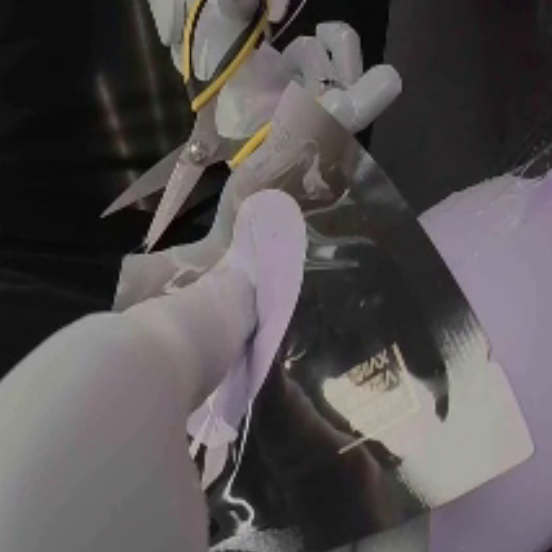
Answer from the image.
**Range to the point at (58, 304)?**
112.6 centimeters

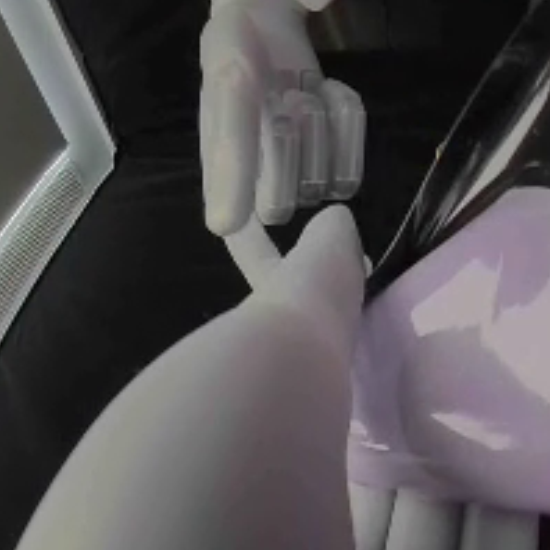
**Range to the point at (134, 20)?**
135.5 centimeters

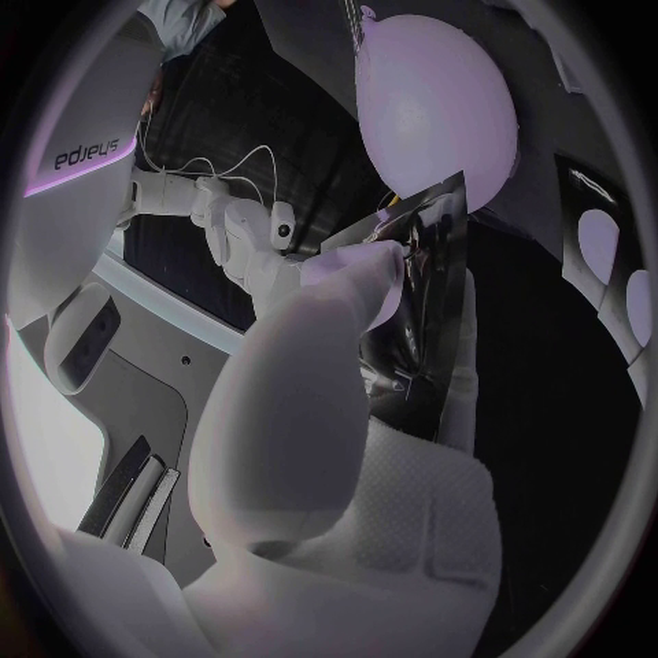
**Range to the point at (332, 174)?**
105.6 centimeters

